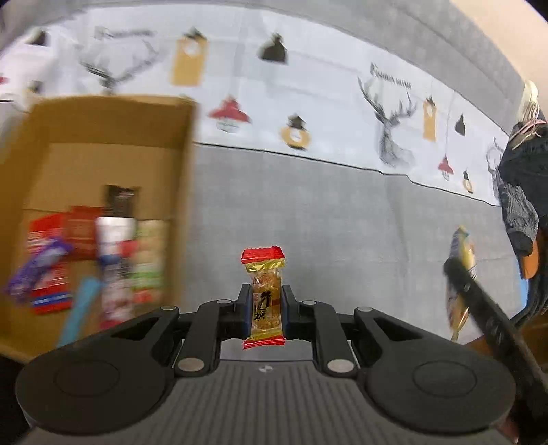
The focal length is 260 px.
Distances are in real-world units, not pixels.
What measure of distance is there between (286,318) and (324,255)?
31.3 centimetres

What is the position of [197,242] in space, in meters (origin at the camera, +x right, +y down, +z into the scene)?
(-0.101, 0.020, 0.358)

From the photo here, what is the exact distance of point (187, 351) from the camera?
0.064 meters

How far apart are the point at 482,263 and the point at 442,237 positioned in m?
0.195

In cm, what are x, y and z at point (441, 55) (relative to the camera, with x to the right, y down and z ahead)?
(47.2, -47.0, 44.9)

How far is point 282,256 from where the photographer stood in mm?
155

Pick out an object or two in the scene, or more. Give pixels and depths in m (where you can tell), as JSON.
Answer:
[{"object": "dark furry garment", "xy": [521, 178]}, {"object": "open cardboard box", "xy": [103, 137], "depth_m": 0.330}]

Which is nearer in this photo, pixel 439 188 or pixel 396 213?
pixel 396 213

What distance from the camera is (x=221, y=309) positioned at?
3.85 inches

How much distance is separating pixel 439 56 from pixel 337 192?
0.517 metres

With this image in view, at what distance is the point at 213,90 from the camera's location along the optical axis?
44.0 cm

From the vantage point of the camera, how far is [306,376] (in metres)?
0.055

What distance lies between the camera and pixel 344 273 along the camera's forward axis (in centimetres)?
39.8

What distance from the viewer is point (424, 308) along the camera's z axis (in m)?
0.410

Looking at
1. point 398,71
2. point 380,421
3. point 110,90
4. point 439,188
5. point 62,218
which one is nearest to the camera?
point 380,421

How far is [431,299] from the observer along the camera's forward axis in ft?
1.389

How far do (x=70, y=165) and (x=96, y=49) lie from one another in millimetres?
269
